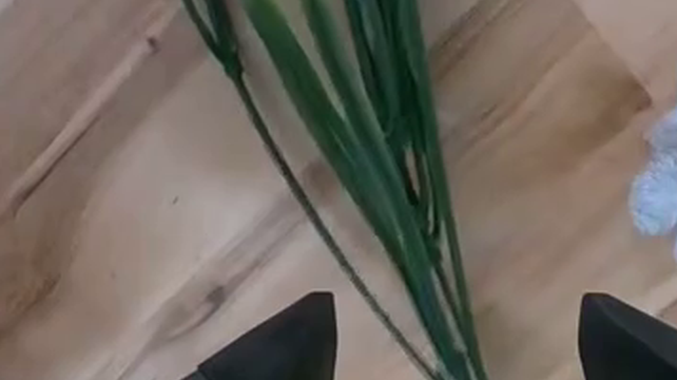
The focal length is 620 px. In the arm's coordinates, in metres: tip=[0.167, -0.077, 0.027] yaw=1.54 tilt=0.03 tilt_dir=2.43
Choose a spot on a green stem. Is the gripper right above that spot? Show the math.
Green stem: at (366, 156)
Going straight down, the gripper lands at: (447, 237)
Gap right in the image ≈ -0.020 m
Gap up in the image ≈ 0.021 m
Image right, in the arm's axes = (cos(yaw), sin(yaw)) = (cos(1.54), sin(1.54)) = (0.031, 1.000)
Image up, in the arm's axes = (-sin(yaw), cos(yaw)) = (-1.000, 0.031)
Move = gap right · image right + gap up · image up = -0.020 · (0.031, 1.000) + 0.021 · (-1.000, 0.031) = (-0.022, -0.019) m
Target = tip + move = (0.167, -0.077) + (-0.022, -0.019) = (0.145, -0.096) m
Length of the move = √((-0.022)² + (-0.019)²) = 0.029 m
Lined up (within 0.02 m)? 0.029 ≥ 0.02, so no
